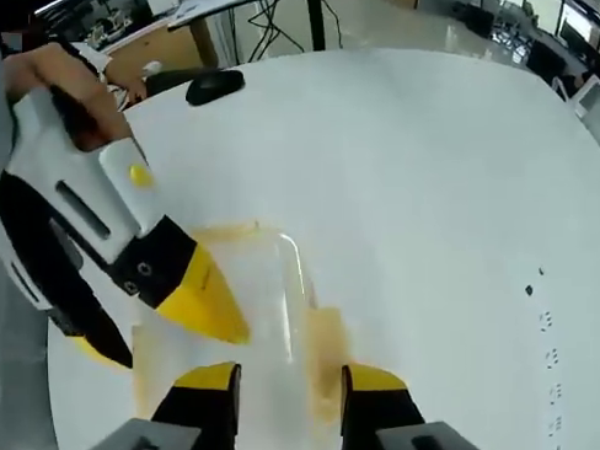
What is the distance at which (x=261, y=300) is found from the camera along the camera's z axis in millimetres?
206

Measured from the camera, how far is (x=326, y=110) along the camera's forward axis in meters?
0.32

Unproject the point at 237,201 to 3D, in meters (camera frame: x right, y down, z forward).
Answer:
(-0.063, -0.025, 0.258)

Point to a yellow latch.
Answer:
[323,362]

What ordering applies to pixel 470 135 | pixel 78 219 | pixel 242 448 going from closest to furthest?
pixel 78 219, pixel 242 448, pixel 470 135

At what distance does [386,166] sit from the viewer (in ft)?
0.86

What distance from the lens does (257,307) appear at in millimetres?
203

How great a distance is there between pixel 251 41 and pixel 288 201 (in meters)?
1.50

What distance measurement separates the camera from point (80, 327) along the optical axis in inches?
3.49

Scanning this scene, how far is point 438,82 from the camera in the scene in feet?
1.15

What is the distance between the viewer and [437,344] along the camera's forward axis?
17.3cm

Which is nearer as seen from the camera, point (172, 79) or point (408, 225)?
point (408, 225)

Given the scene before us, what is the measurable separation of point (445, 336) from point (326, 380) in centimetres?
10.4

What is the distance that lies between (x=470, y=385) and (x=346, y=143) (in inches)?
10.89

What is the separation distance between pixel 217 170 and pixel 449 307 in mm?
278

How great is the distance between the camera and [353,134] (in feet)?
0.96

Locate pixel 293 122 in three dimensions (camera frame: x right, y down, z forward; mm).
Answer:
(-7, -131, 312)

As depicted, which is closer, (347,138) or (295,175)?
(295,175)
